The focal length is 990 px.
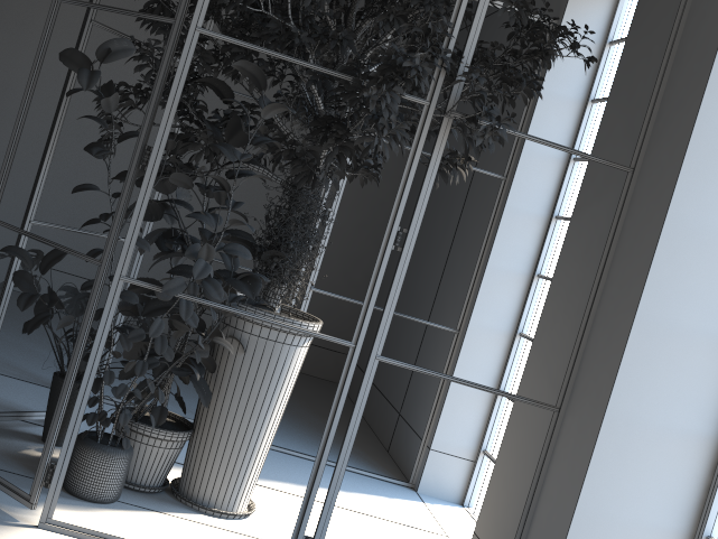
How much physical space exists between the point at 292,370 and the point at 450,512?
6.94 ft

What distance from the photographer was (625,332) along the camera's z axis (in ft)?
14.0

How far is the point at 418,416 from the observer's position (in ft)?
24.5

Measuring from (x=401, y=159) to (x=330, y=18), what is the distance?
562 cm

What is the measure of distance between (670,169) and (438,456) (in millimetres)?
3303

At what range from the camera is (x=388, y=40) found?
16.4 ft

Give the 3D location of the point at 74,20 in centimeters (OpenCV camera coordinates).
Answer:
(-284, -248, 963)

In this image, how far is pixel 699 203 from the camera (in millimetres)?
4224

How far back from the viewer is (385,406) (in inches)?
332

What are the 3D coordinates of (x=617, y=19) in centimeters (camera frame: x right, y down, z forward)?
(177, -172, 687)

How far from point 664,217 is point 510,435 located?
150 cm

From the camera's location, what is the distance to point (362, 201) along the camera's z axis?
405 inches

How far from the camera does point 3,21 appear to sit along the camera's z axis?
9.51m

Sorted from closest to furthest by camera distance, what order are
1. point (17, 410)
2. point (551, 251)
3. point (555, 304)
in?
point (555, 304)
point (17, 410)
point (551, 251)

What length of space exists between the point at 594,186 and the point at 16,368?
4119 millimetres

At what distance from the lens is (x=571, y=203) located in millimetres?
6760

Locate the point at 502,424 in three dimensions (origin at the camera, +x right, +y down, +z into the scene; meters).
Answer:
(0.96, 1.04, 6.85)

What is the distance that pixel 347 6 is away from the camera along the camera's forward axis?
17.0 feet

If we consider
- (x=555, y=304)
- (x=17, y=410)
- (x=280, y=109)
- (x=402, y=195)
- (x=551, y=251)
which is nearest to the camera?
(x=280, y=109)

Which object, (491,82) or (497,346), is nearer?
(491,82)

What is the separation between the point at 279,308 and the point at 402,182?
1.23 m

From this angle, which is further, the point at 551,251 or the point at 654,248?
the point at 551,251
